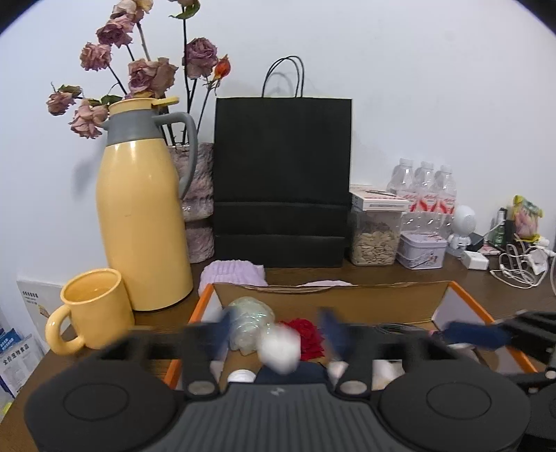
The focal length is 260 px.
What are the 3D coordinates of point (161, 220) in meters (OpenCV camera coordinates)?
(-0.162, -0.042, 0.331)

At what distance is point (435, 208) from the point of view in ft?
1.746

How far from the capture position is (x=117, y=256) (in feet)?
1.034

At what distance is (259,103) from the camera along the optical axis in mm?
409

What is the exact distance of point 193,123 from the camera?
0.310 m

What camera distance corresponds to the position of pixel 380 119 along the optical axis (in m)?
0.506

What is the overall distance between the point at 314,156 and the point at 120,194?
32.2 centimetres

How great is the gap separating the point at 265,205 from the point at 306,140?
5.54 inches

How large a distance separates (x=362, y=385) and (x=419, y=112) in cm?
65.3

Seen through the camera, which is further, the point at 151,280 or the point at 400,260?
the point at 400,260

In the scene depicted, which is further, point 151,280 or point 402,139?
point 402,139

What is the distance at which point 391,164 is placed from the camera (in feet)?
1.797

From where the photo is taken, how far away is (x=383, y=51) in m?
0.436

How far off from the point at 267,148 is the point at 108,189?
276 millimetres

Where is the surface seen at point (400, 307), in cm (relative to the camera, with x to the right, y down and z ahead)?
(16.3, 7.6, 31.4)

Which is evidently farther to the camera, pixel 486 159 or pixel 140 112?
pixel 486 159

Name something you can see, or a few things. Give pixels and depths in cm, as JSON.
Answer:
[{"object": "black paper bag", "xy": [281, 180], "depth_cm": 45.5}, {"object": "orange box", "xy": [205, 296], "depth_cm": 27.2}, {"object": "yellow jug", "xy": [139, 215], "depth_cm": 30.7}, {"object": "tabletop", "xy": [167, 316], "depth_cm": 34.7}, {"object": "mug", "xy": [90, 313], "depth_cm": 24.3}]

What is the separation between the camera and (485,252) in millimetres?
552
